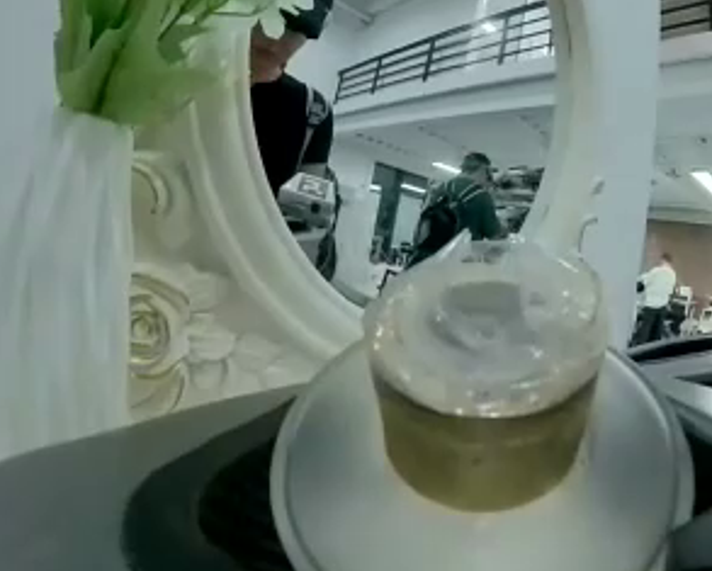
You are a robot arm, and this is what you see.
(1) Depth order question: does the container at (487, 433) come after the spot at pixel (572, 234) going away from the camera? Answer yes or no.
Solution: no
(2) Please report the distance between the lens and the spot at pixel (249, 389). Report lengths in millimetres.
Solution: Approximately 303 mm.
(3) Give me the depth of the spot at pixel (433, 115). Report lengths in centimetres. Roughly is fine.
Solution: Roughly 419 cm from the viewpoint.
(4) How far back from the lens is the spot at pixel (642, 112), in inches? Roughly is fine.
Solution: 23 in or so.
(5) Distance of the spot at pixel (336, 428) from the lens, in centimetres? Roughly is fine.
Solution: Roughly 10 cm from the viewpoint.
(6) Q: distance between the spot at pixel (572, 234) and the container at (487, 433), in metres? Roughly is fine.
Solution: 0.49 m or so.
